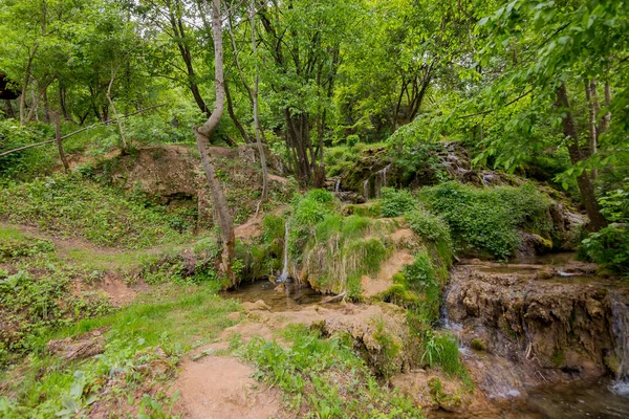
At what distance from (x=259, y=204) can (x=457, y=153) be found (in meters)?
10.2

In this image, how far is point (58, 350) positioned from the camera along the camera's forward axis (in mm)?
4516

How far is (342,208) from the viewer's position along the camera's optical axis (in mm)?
9703

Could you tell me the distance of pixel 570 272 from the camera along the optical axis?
6863 millimetres

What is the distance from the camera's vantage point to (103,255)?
27.2 ft

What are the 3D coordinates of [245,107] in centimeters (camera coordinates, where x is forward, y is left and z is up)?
(1606, 391, 582)

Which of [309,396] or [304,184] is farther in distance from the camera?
[304,184]

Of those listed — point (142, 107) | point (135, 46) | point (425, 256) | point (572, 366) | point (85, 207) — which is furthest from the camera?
point (142, 107)

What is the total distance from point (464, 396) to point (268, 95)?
11105 mm

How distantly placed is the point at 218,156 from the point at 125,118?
4679 millimetres

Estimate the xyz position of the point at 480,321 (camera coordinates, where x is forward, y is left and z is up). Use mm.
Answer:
(6113, -3602, -2420)

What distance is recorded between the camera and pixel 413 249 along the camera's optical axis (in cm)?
749

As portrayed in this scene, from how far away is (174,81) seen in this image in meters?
14.3

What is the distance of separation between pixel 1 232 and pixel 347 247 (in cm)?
899

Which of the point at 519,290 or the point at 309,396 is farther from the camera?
the point at 519,290

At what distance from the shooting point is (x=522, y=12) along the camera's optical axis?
101 inches

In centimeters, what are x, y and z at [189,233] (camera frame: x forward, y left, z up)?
(1103, 490, -92)

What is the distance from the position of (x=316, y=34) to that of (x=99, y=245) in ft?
35.7

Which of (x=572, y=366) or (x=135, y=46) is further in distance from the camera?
(x=135, y=46)

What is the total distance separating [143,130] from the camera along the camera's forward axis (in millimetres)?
12672

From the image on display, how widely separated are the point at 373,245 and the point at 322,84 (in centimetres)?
913

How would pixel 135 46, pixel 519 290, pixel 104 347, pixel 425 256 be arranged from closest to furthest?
pixel 104 347, pixel 519 290, pixel 425 256, pixel 135 46

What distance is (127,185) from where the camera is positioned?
12.0 metres
